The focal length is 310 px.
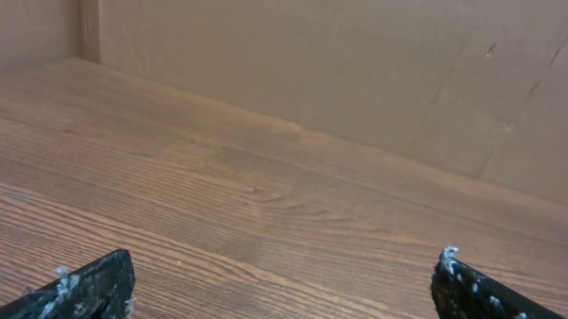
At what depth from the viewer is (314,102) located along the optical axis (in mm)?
606

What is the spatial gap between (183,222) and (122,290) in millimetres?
247

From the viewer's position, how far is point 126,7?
592mm

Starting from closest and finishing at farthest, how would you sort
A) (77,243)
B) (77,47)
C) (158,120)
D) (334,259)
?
(77,243) → (334,259) → (158,120) → (77,47)

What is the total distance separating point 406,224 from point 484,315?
37.2cm

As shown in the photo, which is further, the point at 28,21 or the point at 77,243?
the point at 28,21

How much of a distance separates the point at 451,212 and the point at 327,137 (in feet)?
0.831

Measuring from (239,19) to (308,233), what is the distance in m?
0.416

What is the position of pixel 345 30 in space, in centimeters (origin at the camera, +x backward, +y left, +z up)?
(-53.8, -10.9, 22.7)

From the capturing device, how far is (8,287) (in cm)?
23.3

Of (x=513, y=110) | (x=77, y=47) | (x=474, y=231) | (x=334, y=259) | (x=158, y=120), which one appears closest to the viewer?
(x=334, y=259)

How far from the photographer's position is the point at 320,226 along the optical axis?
1.223 feet

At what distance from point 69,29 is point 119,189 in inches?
18.97

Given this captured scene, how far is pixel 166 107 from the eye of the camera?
553 millimetres

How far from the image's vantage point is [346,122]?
0.611 meters

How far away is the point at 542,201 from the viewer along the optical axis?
1.914 ft

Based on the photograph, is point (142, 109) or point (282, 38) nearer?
point (142, 109)

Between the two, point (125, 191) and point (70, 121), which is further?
point (70, 121)

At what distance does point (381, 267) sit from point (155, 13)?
59.0 cm

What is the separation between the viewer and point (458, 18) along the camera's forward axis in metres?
0.499

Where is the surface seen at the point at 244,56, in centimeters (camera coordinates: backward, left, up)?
(-59.2, 7.5, 19.9)

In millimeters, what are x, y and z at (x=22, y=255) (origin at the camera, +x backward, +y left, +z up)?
(-256, 219, -80)

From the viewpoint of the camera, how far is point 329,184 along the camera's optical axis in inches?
18.10
